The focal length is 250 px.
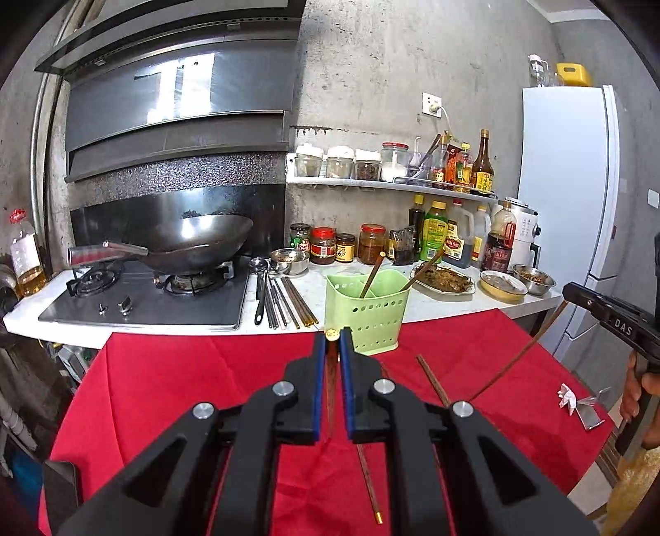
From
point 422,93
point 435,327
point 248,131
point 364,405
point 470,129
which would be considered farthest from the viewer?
point 470,129

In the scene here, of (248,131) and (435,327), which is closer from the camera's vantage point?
(435,327)

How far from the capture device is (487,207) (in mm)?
881

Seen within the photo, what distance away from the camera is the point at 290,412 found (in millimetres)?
68

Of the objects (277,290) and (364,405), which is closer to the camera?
(364,405)

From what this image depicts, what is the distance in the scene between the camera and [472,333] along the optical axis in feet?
1.698

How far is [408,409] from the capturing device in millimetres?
63

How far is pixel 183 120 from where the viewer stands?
1.949ft

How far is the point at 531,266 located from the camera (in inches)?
33.25

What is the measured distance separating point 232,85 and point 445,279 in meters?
0.892

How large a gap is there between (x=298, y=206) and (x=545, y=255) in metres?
1.067

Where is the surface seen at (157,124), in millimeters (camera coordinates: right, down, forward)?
(-545, -487, 558)

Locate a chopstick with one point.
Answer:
[331, 334]

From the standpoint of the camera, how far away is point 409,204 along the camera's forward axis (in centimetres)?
90.3

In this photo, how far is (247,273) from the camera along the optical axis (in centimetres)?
74.0

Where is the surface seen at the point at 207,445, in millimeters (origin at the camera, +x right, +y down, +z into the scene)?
(-31, 43, 49)

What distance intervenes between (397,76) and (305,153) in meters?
0.485

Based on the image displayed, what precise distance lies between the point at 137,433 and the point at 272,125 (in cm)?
82.7
